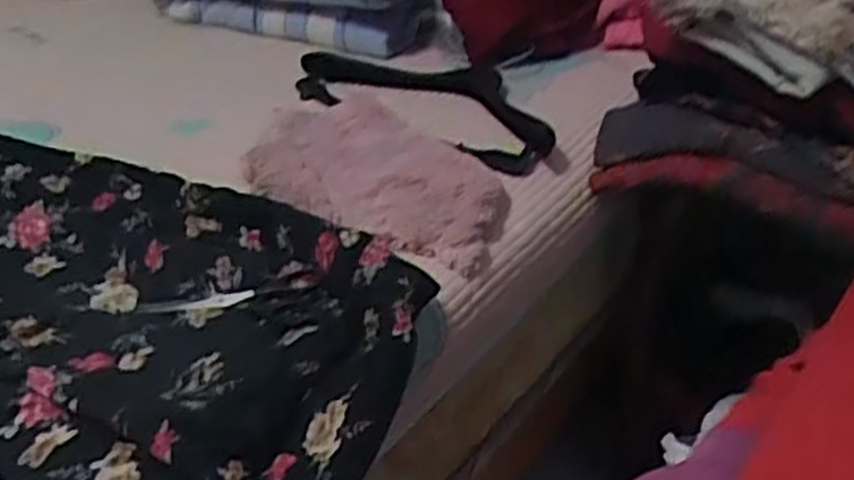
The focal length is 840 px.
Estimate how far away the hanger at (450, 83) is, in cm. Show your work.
Edge pixels: (304, 54), (555, 145)
Real span ≈ 30.2 cm
Span in the image = √((555 - 304)² + (145 - 54)²) = 267 px
Distance = focal length · real span / span in the image = 840 · 30.2 / 267 = 95.0 cm
